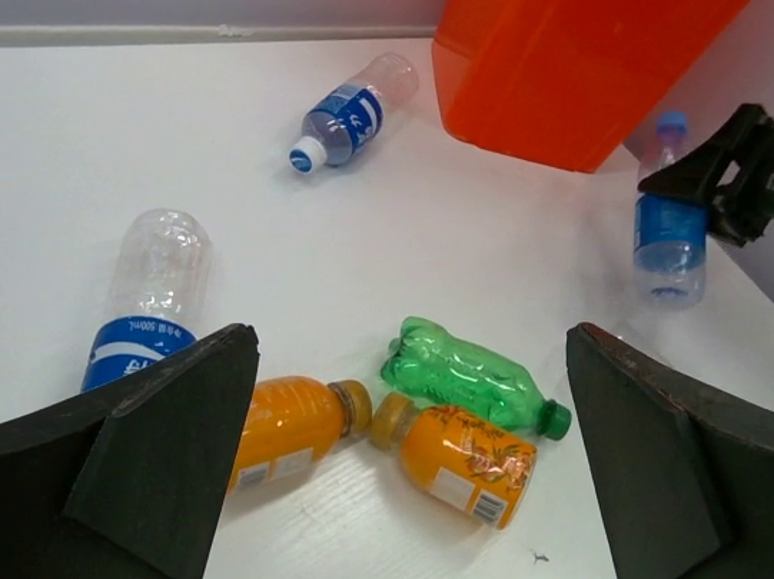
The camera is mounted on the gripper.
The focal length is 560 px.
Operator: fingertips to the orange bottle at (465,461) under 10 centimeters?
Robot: no
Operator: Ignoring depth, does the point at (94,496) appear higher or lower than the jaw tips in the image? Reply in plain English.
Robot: The point at (94,496) is lower in the image.
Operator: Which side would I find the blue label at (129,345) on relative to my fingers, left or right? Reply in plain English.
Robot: Relative to the end effector, the blue label at (129,345) falls on the left.
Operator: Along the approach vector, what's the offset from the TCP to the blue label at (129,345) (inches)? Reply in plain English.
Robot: In the gripper's forward direction, the gap from the tips to the blue label at (129,345) measures 4 inches.
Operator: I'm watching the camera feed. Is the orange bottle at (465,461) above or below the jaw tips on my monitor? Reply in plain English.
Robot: The orange bottle at (465,461) appears below the jaw tips in the photo.
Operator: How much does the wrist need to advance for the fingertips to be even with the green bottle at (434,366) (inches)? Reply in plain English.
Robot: To be level with the green bottle at (434,366), the gripper must still advance 5 inches.
